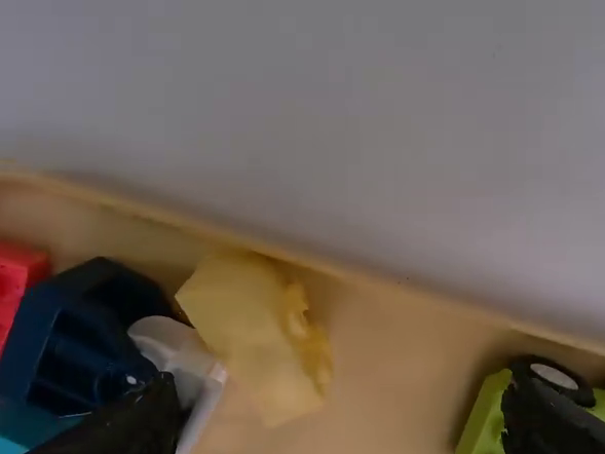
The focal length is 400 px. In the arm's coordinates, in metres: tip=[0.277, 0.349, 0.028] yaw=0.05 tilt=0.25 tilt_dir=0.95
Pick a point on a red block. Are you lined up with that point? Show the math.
Red block: at (24, 266)
Where the gripper would land: (316, 310)
Gap right in the picture ≈ -0.087 m
Gap up in the picture ≈ 0.023 m
Picture right, in the arm's axes = (cos(yaw), sin(yaw)) = (cos(0.05), sin(0.05)) = (0.999, 0.050)
Picture up, in the arm's axes = (-sin(yaw), cos(yaw)) = (-0.050, 0.999)
Move = gap right × picture right + gap up × picture up = -0.087 × (0.999, 0.050) + 0.023 × (-0.050, 0.999) = (-0.088, 0.019) m
Goal = tip + move = (0.277, 0.349) + (-0.088, 0.019) = (0.189, 0.368) m
Length of the move = √((-0.088)² + 0.019²) = 0.090 m
Lined up (within 0.02 m)? 0.090 ≥ 0.02, so no
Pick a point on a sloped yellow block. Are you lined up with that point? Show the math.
Sloped yellow block: at (244, 310)
Where the gripper would land: (316, 310)
Gap right in the picture ≈ -0.023 m
Gap up in the picture ≈ 0.012 m
Picture right, in the arm's axes = (cos(yaw), sin(yaw)) = (cos(0.05), sin(0.05)) = (0.999, 0.050)
Picture up, in the arm's axes = (-sin(yaw), cos(yaw)) = (-0.050, 0.999)
Move = gap right × picture right + gap up × picture up = -0.023 × (0.999, 0.050) + 0.012 × (-0.050, 0.999) = (-0.024, 0.011) m
Goal = tip + move = (0.277, 0.349) + (-0.024, 0.011) = (0.253, 0.360) m
Length of the move = √((-0.024)² + 0.011²) = 0.026 m
Lined up (within 0.02 m)? 0.026 ≥ 0.02, so no
